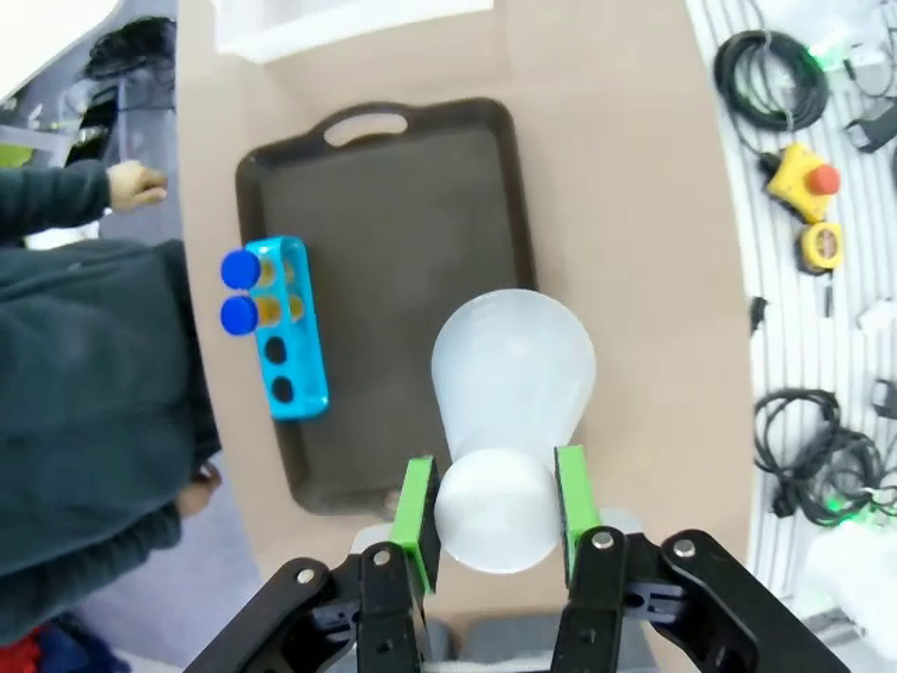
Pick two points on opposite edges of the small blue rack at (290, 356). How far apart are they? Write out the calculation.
Real size ~ 17.3 cm
Edge pixels: (272, 239), (300, 417)
Apparent size = sqrt((300 - 272)**2 + (417 - 239)**2) = 180 px
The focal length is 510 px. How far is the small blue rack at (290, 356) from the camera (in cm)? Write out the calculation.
Depth = focal length * real size / apparent size = 510 * 17.3 / 180 = 49.0 cm
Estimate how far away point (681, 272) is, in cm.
46.5
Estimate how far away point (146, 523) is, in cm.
55.3
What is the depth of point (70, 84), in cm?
138.8
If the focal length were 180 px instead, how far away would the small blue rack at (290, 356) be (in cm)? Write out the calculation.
Depth = focal length * real size / apparent size = 180 * 17.3 / 180 = 17.3 cm
